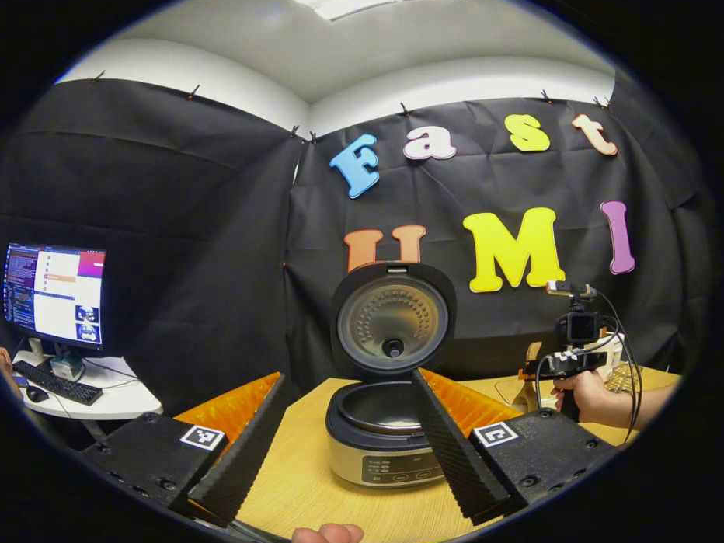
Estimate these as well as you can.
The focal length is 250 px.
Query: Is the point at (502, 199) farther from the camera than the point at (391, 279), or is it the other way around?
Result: The point at (502, 199)
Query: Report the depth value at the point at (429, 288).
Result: 38.8 cm
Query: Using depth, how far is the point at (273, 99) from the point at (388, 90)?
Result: 99.0 cm
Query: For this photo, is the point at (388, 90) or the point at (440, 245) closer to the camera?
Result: The point at (440, 245)
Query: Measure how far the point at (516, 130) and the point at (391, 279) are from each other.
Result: 93.2 cm
